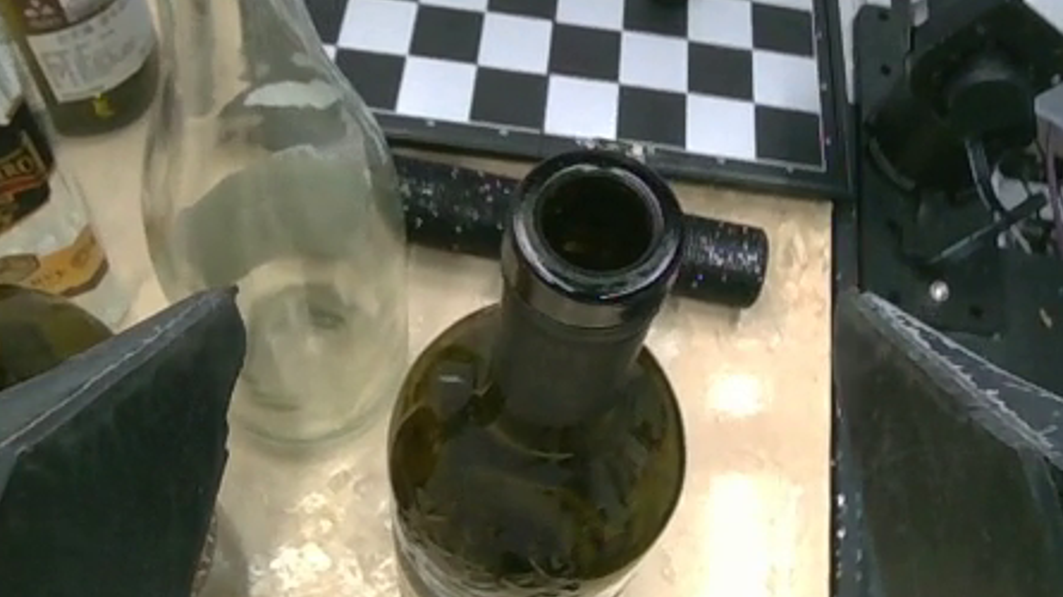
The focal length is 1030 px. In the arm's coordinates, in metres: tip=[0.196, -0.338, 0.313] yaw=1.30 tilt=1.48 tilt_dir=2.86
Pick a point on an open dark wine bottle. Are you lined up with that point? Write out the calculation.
Open dark wine bottle: pixel (543, 438)
Going straight down, the gripper lands at: (508, 511)
Offset right in the image ~ 0.006 m
Offset up in the image ~ 0.008 m
Image right, in the arm's axes = (cos(yaw), sin(yaw)) = (cos(1.30), sin(1.30)) = (0.267, 0.964)
Image up, in the arm's axes = (-sin(yaw), cos(yaw)) = (-0.964, 0.267)
Move = offset right * image right + offset up * image up = 0.006 * (0.267, 0.964) + 0.008 * (-0.964, 0.267) = (-0.006, 0.008) m
Target = tip + move = (0.196, -0.338) + (-0.006, 0.008) = (0.190, -0.330) m
Length of the move = sqrt((-0.006)**2 + 0.008**2) = 0.010 m
Lined up (within 0.02 m)? 0.010 < 0.02, so yes
